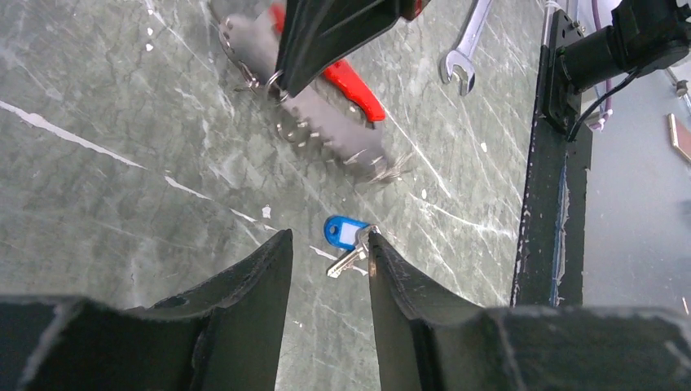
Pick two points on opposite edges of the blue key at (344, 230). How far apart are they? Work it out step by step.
Actual size ≈ 2.2 cm
Edges: (340, 247), (348, 218)
Size in pixels = √((348 − 340)² + (247 − 218)²) = 30 px
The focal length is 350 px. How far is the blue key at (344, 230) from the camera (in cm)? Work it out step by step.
Distance = focal length × actual size ÷ size in pixels = 350 × 2.2 ÷ 30 = 25.7 cm
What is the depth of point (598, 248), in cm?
44.2
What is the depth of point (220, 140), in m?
0.222
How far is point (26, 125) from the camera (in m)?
0.173
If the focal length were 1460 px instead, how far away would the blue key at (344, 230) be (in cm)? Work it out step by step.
Distance = focal length × actual size ÷ size in pixels = 1460 × 2.2 ÷ 30 = 107.1 cm
